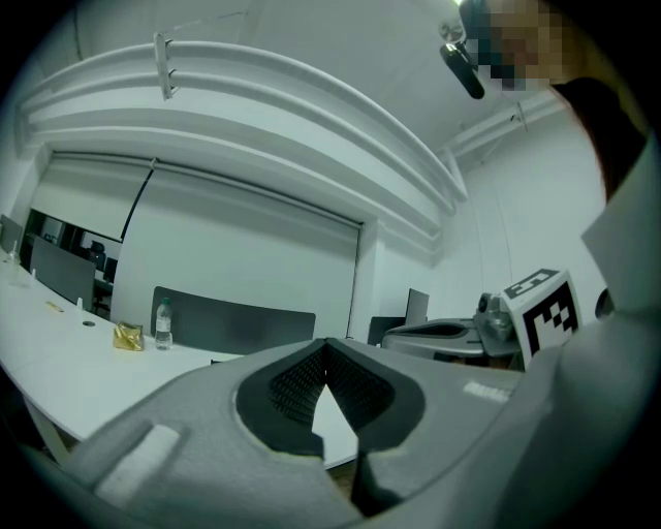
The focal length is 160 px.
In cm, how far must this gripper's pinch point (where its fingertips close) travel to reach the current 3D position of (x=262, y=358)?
5.6

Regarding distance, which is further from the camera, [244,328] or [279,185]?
[279,185]

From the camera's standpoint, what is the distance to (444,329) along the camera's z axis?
15.9 centimetres

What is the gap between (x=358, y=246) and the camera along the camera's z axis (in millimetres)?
1386

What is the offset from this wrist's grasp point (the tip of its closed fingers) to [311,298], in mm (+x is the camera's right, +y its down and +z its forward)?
(-133, 210, 1021)

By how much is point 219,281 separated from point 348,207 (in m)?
1.073

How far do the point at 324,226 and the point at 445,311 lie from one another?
5.354 ft

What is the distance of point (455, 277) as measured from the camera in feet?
4.915

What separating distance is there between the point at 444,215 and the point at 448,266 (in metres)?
0.694

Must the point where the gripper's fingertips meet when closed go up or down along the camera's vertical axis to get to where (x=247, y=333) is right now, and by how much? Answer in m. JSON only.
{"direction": "down", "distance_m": 0.288}

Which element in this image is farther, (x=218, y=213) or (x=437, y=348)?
(x=218, y=213)

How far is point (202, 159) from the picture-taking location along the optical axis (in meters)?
0.755

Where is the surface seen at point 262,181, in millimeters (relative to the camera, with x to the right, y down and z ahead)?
(-465, -581, 990)

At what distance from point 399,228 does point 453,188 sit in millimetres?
625

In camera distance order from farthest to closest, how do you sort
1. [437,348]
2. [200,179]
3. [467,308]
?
[467,308]
[200,179]
[437,348]

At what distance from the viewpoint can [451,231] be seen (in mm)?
1635

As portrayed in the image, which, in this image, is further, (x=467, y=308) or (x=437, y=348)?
(x=467, y=308)

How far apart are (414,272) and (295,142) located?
1.585 m

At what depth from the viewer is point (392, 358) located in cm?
7.8

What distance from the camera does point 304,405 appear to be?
0.076m

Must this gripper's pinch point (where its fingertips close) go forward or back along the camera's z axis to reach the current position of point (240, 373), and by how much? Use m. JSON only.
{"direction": "back", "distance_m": 0.051}

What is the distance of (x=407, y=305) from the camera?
2.892 ft

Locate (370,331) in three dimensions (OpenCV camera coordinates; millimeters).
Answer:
(294, 480, 1016)

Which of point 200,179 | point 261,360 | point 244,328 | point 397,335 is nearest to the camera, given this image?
point 261,360

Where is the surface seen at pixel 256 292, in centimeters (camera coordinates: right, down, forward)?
(-47.0, 20.0, 96.2)

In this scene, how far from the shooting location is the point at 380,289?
1.170 metres

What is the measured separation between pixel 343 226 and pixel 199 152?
3.999 feet
